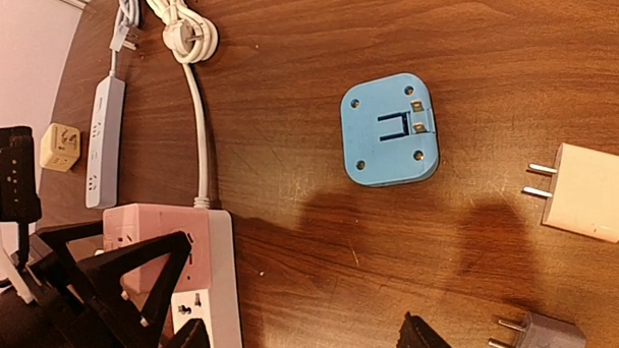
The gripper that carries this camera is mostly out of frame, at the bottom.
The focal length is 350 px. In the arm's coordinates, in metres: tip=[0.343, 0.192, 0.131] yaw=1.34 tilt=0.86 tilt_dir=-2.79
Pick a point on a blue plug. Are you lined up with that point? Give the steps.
Blue plug: pixel (387, 112)
Going straight down, the gripper lands at: (413, 288)
Gap right in the image ≈ -0.002 m
Gap up in the image ≈ 0.105 m
Image right, in the arm's axes = (cos(yaw), sin(yaw)) = (cos(1.34), sin(1.34)) = (0.229, 0.973)
Image up, in the arm's axes = (-sin(yaw), cos(yaw)) = (-0.973, 0.229)
Move = gap right × image right + gap up × image up = -0.002 × (0.229, 0.973) + 0.105 × (-0.973, 0.229) = (-0.103, 0.022) m
Target = tip + move = (0.343, 0.192) + (-0.103, 0.022) = (0.240, 0.214) m
Distance to move = √((-0.103)² + 0.022²) = 0.105 m
Lined up (within 0.02 m)? 0.105 ≥ 0.02, so no
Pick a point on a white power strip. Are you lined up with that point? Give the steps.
White power strip: pixel (102, 190)
Going straight down, the gripper lands at: (413, 288)
Gap right in the image ≈ -0.340 m
Gap up in the image ≈ 0.089 m
Image right, in the arm's axes = (cos(yaw), sin(yaw)) = (cos(1.34), sin(1.34)) = (0.229, 0.973)
Image up, in the arm's axes = (-sin(yaw), cos(yaw)) = (-0.973, 0.229)
Move = gap right × image right + gap up × image up = -0.340 × (0.229, 0.973) + 0.089 × (-0.973, 0.229) = (-0.164, -0.310) m
Target = tip + move = (0.343, 0.192) + (-0.164, -0.310) = (0.179, -0.118) m
Distance to move = √((-0.164)² + (-0.310)²) = 0.351 m
Lined up (within 0.02 m)? 0.351 ≥ 0.02, so no
